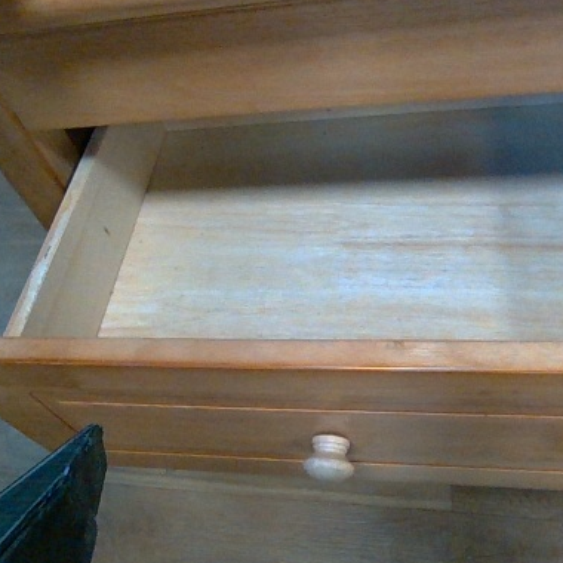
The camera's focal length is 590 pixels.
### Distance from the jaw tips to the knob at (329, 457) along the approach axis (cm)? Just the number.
13.3

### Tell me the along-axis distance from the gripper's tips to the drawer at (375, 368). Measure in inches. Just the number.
4.4

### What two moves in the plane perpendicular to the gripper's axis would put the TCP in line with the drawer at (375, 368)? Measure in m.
0.026 right / 0.066 down

